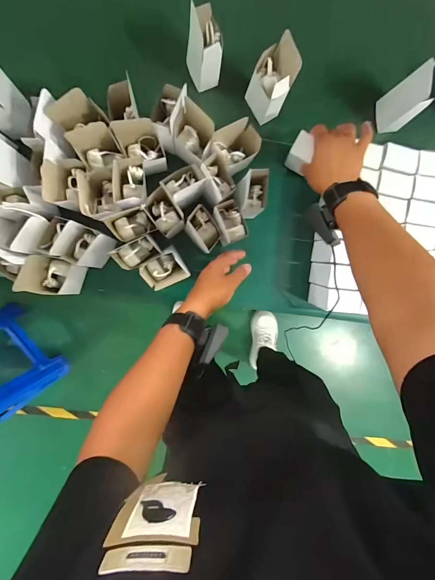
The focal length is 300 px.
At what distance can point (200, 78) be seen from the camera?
0.548 metres

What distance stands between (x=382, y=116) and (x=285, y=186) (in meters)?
0.233

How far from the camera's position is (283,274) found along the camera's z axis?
656 mm

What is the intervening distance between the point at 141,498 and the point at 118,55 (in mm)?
769

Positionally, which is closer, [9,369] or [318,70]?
[318,70]

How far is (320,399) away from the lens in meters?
0.616

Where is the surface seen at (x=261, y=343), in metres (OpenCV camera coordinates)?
(0.193, 0.233, 1.301)

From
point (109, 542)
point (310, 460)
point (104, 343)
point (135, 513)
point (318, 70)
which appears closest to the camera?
point (109, 542)

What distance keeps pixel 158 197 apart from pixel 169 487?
0.423 meters

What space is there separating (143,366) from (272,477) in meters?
0.211

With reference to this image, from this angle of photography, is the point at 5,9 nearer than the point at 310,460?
No

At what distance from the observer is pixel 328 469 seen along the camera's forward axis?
0.253 metres

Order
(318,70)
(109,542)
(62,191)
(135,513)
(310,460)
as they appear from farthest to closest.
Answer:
1. (318,70)
2. (62,191)
3. (310,460)
4. (135,513)
5. (109,542)

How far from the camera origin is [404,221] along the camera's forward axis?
0.557m

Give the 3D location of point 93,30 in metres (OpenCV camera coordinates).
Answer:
(-0.238, -0.499, 0.575)

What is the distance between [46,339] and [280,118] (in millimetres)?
1345

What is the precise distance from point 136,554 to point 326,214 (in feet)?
1.459

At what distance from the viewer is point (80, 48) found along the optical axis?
0.574 meters

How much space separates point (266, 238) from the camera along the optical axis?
25.85 inches

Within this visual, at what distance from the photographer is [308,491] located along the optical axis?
23.7 cm

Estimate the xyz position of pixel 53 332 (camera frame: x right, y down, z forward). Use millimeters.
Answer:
(-782, 203, 1427)

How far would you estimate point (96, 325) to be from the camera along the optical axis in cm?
158.8

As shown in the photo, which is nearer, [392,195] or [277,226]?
[392,195]
